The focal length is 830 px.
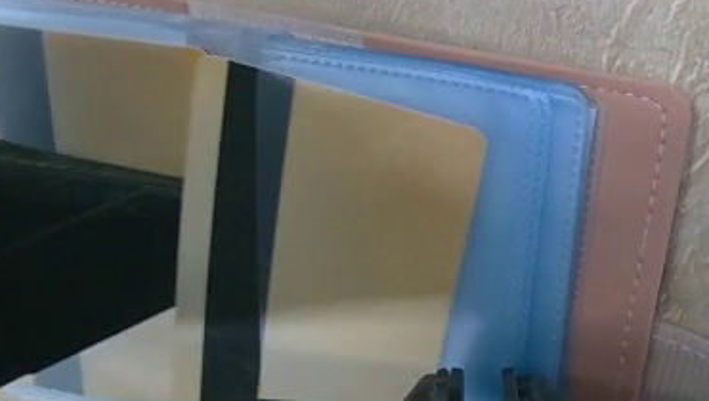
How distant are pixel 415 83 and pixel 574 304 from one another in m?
0.048

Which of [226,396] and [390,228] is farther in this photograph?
[226,396]

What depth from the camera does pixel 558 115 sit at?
13.7cm

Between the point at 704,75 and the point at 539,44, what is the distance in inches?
1.10

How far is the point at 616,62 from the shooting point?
130 millimetres

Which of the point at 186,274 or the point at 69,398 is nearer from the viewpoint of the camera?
the point at 186,274

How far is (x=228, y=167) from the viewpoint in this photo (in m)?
0.162

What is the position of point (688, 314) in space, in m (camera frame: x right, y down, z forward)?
(0.057, 0.020, 0.135)

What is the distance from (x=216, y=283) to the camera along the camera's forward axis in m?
0.168

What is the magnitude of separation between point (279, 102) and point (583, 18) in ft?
0.187

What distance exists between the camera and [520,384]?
134 mm

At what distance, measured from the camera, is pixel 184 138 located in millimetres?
168

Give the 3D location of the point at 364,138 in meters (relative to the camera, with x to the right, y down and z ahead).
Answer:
(0.002, -0.011, 0.150)

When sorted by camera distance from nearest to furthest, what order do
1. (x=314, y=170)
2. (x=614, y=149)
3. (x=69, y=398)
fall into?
(x=614, y=149) < (x=314, y=170) < (x=69, y=398)

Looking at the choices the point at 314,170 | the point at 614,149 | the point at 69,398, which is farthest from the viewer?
the point at 69,398

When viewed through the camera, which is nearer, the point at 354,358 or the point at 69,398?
the point at 354,358

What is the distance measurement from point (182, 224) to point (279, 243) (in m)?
0.020

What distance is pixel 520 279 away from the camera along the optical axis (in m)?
0.145

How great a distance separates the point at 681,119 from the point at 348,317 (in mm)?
72

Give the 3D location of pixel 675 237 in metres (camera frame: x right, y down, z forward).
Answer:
(0.054, 0.006, 0.133)

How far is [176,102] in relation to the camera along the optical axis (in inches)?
6.60

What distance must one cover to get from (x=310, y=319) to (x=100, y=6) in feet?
0.264

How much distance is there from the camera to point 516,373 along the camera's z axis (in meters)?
0.149
